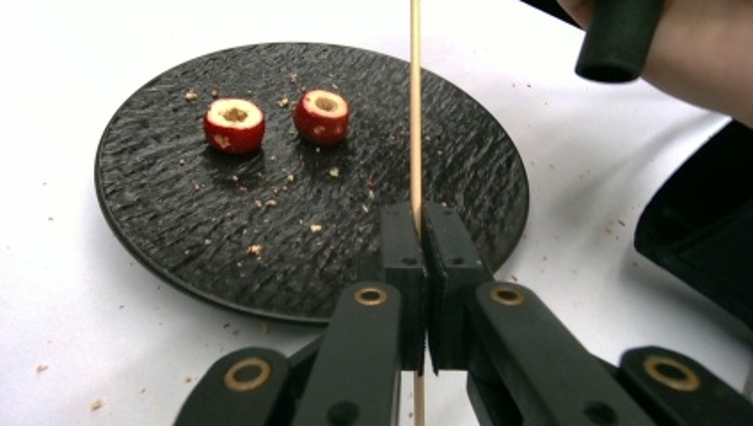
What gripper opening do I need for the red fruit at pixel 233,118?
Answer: The physical width of the red fruit at pixel 233,118 comes out to 2.8 cm.
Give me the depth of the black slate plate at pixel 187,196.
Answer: Measured from the camera, the black slate plate at pixel 187,196 is 16.8 cm away.
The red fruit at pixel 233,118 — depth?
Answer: The estimated depth of the red fruit at pixel 233,118 from the camera is 19.8 cm.
